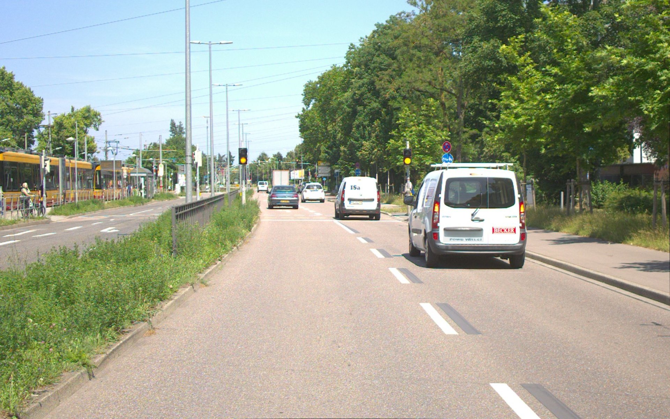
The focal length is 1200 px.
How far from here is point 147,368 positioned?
9.73 metres

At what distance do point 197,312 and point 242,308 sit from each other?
2.13 ft

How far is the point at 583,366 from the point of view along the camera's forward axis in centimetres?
1021

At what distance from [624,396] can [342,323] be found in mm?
4663

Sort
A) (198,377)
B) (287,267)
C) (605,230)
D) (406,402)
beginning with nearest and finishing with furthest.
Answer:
1. (406,402)
2. (198,377)
3. (287,267)
4. (605,230)

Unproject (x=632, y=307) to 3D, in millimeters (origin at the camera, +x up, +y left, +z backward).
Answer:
(-1263, -3746, -14943)

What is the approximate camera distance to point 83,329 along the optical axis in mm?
10356

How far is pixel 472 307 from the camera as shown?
580 inches

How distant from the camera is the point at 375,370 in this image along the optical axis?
9794mm

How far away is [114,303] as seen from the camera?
1085 cm

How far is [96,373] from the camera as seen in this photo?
8.95 metres

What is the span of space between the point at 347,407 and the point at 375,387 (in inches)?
32.6

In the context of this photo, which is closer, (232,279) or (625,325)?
(625,325)

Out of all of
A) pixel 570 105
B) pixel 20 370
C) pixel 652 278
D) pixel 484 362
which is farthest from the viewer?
pixel 570 105

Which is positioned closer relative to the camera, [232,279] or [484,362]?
[484,362]

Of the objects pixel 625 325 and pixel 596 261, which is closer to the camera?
pixel 625 325

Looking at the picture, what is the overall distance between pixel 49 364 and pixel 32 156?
194 feet

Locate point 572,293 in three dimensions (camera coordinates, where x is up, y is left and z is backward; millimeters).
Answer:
(-1226, -3374, -16840)

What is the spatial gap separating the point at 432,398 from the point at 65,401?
2546 mm

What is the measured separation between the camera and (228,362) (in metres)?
10.1

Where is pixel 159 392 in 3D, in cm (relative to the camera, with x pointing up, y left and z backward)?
(-135, 126, -870)

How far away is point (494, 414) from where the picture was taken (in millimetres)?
8096

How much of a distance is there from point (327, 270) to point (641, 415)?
1265 centimetres
